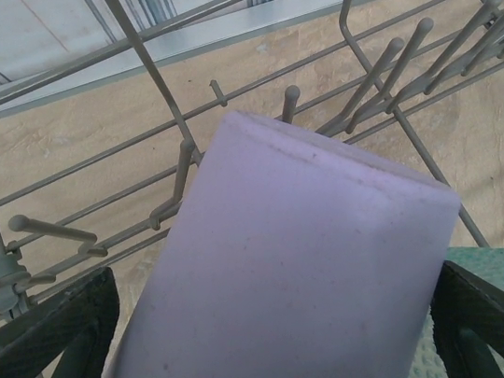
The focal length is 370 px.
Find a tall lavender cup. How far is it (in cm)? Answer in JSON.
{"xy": [289, 252], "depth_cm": 7.0}
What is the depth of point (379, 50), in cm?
25.8
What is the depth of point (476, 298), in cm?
7.4
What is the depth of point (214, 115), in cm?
24.7
